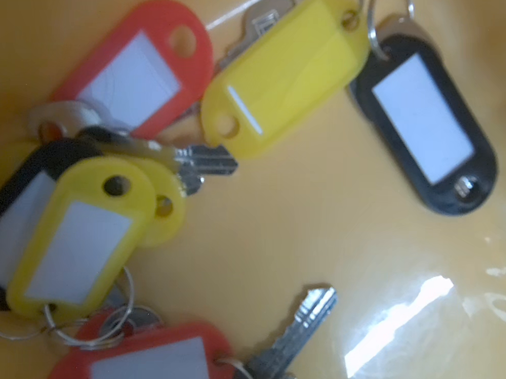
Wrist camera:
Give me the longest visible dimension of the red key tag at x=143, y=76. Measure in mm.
32 mm.

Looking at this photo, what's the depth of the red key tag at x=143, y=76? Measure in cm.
8.0 cm.

